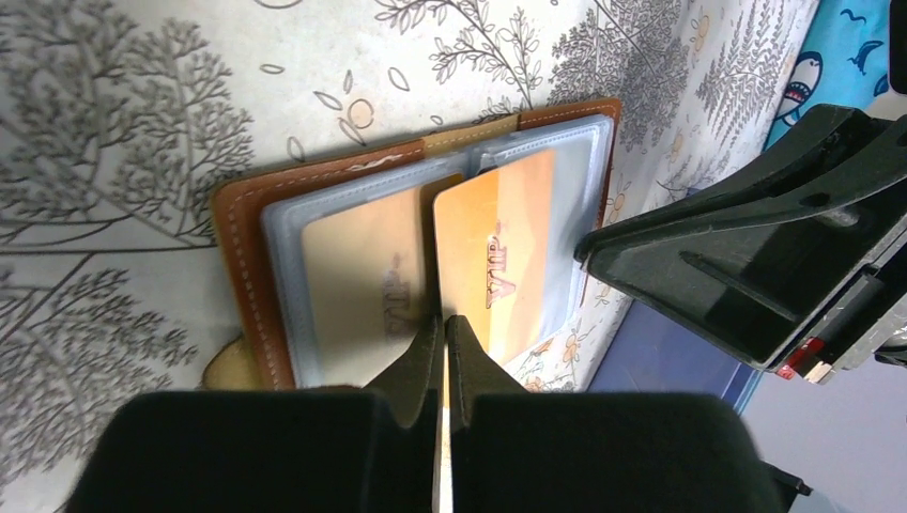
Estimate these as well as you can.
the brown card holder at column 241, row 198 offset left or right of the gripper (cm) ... 4 to the left
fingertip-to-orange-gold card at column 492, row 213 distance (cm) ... 4
